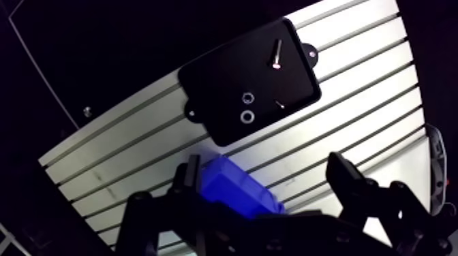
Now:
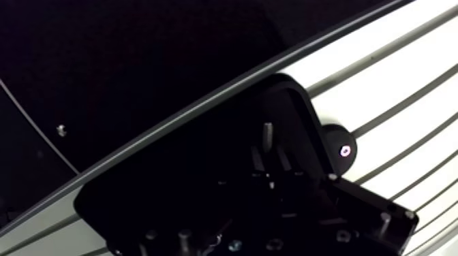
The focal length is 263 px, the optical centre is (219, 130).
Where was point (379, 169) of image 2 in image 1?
[334, 74]
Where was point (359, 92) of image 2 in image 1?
[317, 30]
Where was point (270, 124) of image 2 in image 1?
[280, 40]
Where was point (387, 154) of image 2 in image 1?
[337, 64]
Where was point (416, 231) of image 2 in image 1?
[372, 134]
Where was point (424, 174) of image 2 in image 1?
[365, 84]
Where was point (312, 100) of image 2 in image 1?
[296, 31]
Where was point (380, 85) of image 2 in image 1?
[327, 28]
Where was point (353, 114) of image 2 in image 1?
[315, 39]
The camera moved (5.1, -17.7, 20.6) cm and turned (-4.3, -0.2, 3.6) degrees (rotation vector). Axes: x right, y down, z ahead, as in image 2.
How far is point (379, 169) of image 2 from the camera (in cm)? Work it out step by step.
Same point in image 1: (334, 74)
Lens distortion: too large to triangulate
Depth by eye ≈ 20.2 cm
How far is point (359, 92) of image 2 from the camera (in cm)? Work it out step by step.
Same point in image 1: (317, 30)
Lens distortion: too large to triangulate
Depth by eye ≈ 16.7 cm
